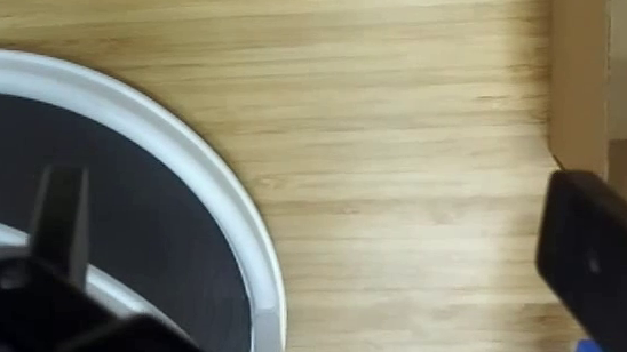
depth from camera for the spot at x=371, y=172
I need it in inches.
17.3 inches
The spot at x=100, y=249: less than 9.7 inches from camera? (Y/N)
N
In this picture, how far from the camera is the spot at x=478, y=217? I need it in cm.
45.4 centimeters
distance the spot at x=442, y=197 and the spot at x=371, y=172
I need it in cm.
3.8 centimeters
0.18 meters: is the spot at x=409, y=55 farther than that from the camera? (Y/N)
Y
